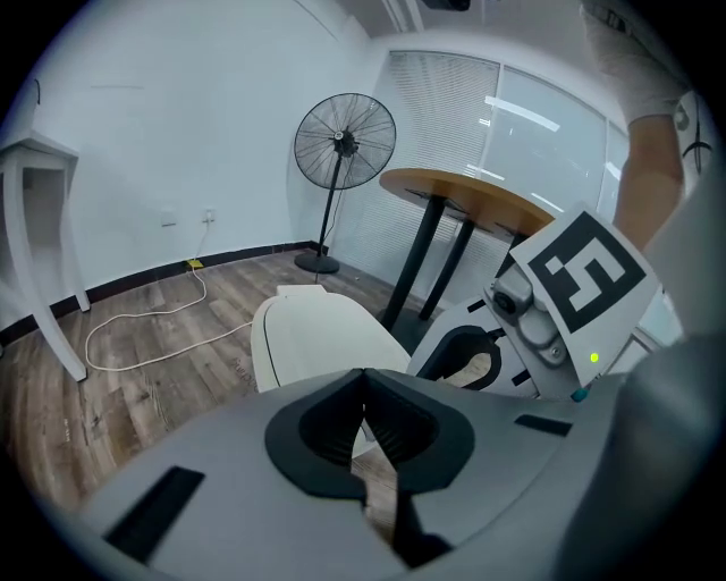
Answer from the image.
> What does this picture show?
It is a fisheye view of a room with a wooden floor and pale walls, seen past grey gripper parts with black jaws.
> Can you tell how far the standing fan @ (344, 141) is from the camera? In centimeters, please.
105.2
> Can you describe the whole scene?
A wide-angle camera looks over a grey gripper with black fingers into a room with a wood-look floor and white walls. A black fan stands near the corner beside a wooden-topped table with dark legs, and a white cord runs across the floor. On the right, a person's arm is visible near a device carrying a black and white square marker.
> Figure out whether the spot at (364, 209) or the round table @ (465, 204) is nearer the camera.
round table @ (465, 204)
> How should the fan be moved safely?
Switch it off and hold it by the pole, keeping clear of the blades.
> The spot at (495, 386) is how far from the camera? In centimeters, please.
9.4
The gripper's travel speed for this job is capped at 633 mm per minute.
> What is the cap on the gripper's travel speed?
633 mm per minute
